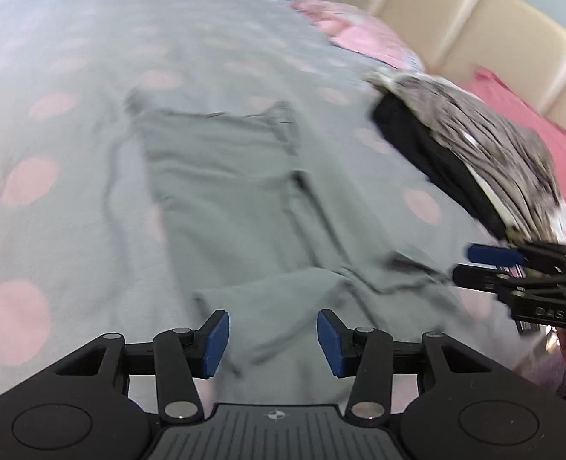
Input: More than 200 mm between the camera and pixel (203, 119)?
A) No
B) Yes
Output: B
Input: For my depth test, please say which of pixel (146, 186) and pixel (183, 81) is the farther object.
A) pixel (183, 81)
B) pixel (146, 186)
Output: A
Input: Depth-wise, pixel (136, 3) or pixel (371, 190): which comes first?
A) pixel (136, 3)
B) pixel (371, 190)
Output: B
Input: If you measured straight from pixel (136, 3) to pixel (203, 119) with a ruler, what would you get?
A) 479 mm
B) 808 mm
C) 1361 mm
D) 2295 mm
Output: B
